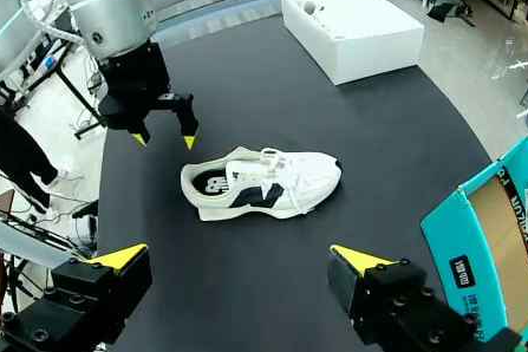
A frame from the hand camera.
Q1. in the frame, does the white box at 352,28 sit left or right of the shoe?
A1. right

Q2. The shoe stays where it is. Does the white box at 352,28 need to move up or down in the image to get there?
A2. down

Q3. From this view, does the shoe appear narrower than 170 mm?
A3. yep

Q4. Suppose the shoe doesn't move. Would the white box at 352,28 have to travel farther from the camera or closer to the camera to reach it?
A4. closer

